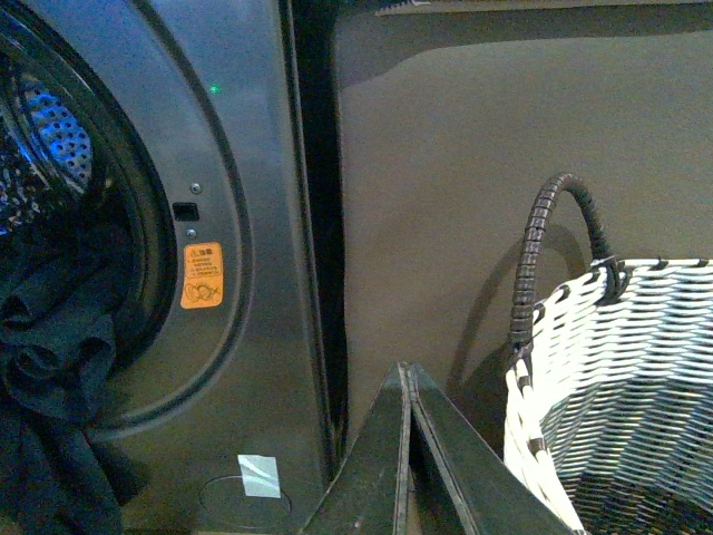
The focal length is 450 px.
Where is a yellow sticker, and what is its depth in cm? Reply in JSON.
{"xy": [202, 279], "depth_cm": 37.0}
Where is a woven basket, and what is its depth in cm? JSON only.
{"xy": [609, 376], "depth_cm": 39.4}
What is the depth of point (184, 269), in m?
0.37
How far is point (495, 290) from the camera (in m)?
0.38
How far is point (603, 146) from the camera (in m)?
0.31
